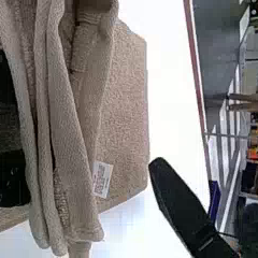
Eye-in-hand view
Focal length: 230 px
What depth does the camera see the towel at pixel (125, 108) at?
0.34 m.

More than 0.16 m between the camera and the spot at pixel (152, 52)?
Yep.

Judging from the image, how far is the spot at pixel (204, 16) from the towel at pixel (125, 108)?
3.55 m.

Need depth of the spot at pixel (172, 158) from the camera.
0.50 m.

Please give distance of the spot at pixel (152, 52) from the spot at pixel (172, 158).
0.23 m.

